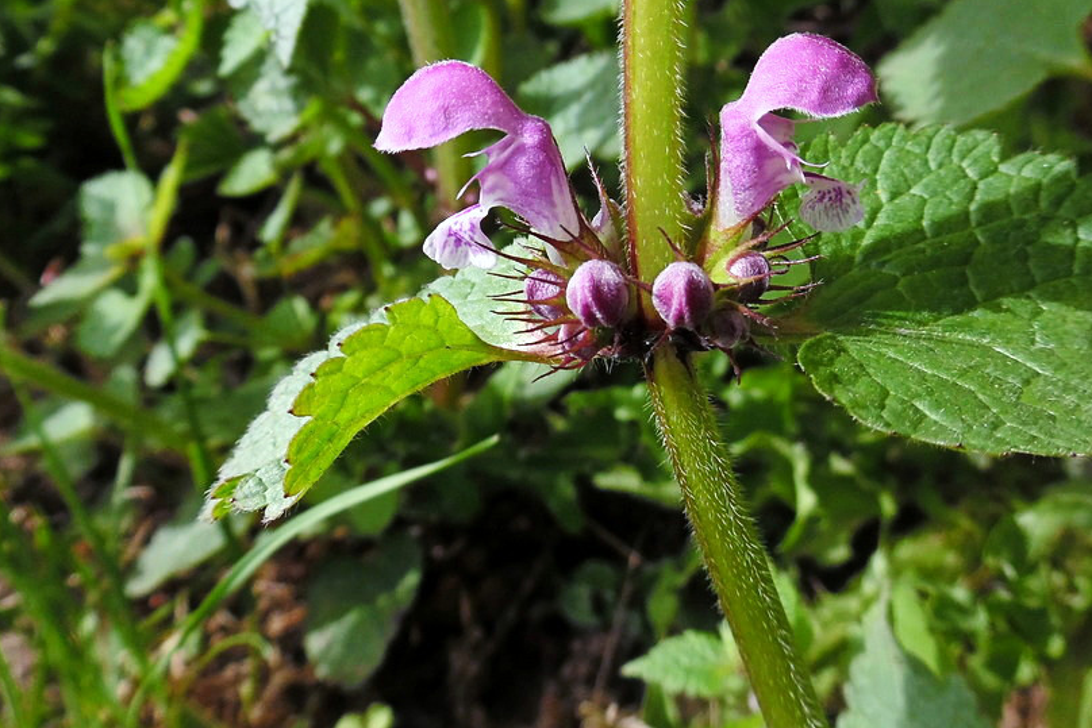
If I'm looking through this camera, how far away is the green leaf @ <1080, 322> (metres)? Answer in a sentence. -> The distance between the lens and the green leaf @ <1080, 322> is 0.141 metres.
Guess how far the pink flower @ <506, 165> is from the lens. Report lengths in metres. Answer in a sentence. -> Relative to the camera, the pink flower @ <506, 165> sits at a depth of 0.142 metres.
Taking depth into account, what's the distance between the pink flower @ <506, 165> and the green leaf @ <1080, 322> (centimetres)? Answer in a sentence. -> Between the pink flower @ <506, 165> and the green leaf @ <1080, 322>, the distance is 5.4 centimetres.
